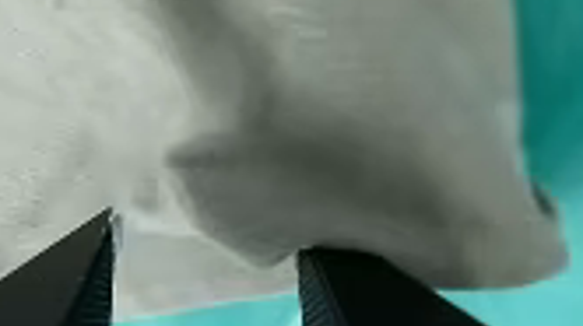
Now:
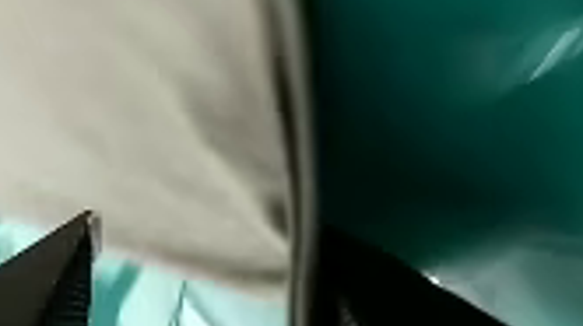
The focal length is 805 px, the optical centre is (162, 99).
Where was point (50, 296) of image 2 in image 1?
on the gripper
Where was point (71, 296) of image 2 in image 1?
on the gripper
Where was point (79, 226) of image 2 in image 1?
on the gripper
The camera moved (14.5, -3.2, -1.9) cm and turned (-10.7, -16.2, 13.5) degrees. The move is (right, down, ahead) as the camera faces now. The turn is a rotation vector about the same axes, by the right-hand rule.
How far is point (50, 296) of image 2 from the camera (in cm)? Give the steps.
Match in image 1: it moves with the camera, so can't triangulate
Estimated depth ~ 15.5 cm
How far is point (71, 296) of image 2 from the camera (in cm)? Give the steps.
Match in image 1: it moves with the camera, so can't triangulate
Estimated depth ~ 17.3 cm
